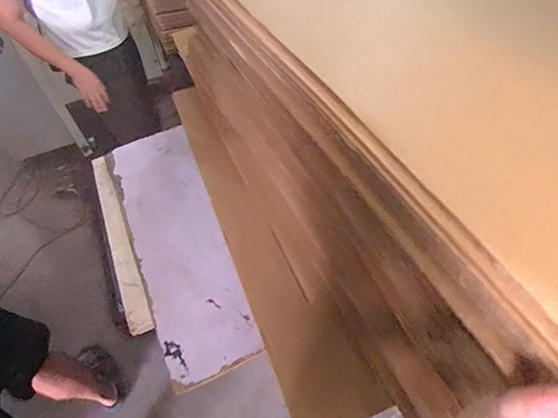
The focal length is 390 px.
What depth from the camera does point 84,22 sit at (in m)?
1.40

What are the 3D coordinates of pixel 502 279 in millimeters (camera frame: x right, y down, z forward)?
(106, 33, 182)

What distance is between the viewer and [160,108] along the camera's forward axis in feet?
6.76

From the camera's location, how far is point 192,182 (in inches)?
41.74

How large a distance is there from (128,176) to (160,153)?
11.9cm

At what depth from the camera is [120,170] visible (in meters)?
1.11

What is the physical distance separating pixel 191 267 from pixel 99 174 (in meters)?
0.47

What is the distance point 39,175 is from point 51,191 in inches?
4.24

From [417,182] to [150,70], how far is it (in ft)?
6.62

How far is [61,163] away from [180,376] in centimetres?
181.7

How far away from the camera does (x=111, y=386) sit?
1401 millimetres

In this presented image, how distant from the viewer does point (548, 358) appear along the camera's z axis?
0.545 feet

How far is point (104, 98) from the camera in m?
1.60

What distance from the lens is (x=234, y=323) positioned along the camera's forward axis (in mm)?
825

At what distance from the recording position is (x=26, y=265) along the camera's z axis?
2001 mm

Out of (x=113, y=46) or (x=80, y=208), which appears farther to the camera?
(x=80, y=208)

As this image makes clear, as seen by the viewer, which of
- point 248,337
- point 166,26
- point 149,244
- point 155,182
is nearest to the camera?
point 248,337

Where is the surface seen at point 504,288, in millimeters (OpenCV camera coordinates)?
(106, 37, 181)

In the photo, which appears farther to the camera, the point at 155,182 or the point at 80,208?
the point at 80,208

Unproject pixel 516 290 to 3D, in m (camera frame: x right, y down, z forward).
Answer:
(0.109, 0.038, 0.178)

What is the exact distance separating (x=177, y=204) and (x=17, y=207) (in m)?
1.73

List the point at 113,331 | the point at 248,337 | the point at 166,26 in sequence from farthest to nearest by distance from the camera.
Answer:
the point at 113,331 > the point at 166,26 > the point at 248,337
